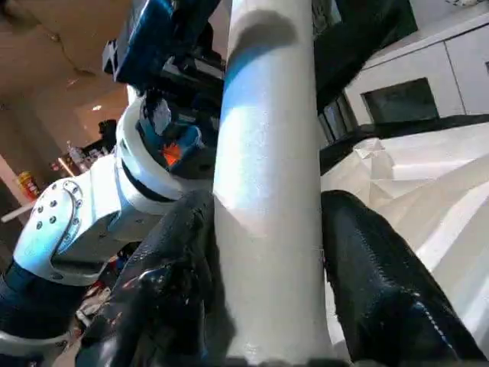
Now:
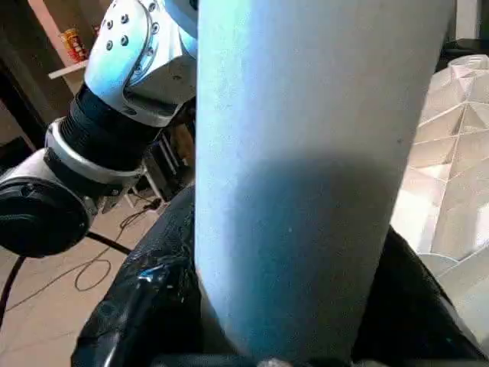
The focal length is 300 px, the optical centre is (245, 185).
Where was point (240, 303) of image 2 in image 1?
out of view
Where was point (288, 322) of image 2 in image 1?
out of view
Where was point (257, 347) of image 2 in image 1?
out of view
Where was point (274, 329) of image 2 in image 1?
out of view
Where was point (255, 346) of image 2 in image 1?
out of view
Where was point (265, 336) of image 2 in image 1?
out of view
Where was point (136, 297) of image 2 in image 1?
on the gripper
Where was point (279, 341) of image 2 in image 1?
out of view
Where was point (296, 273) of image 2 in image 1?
out of view
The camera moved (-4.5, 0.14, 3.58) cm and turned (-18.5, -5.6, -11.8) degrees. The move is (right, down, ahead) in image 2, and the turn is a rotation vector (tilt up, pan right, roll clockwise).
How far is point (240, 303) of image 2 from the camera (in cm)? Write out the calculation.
In image 1: out of view, so can't triangulate
Depth ~ 6.5 cm
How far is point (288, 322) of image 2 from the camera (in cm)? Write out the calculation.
In image 1: out of view, so can't triangulate
Depth ~ 6.6 cm
